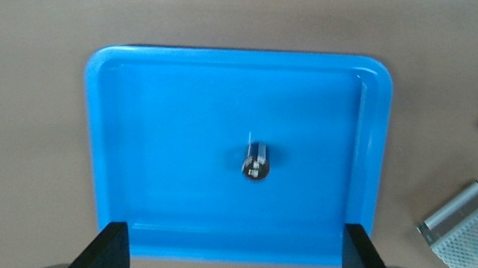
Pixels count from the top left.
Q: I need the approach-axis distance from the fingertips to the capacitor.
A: 23.0 centimetres.
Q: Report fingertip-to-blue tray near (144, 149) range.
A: 31.0 centimetres.
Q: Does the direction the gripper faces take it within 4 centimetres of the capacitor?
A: Yes.
